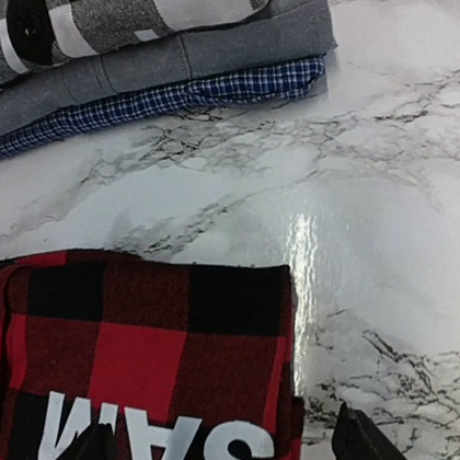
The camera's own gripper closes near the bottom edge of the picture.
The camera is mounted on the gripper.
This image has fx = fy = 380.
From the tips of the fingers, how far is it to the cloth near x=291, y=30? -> 0.171 m
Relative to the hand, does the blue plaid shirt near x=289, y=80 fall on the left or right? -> Right
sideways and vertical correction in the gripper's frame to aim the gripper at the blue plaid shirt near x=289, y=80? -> Right 0.037 m, up 0.089 m
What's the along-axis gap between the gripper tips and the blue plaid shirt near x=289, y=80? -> 0.129 m
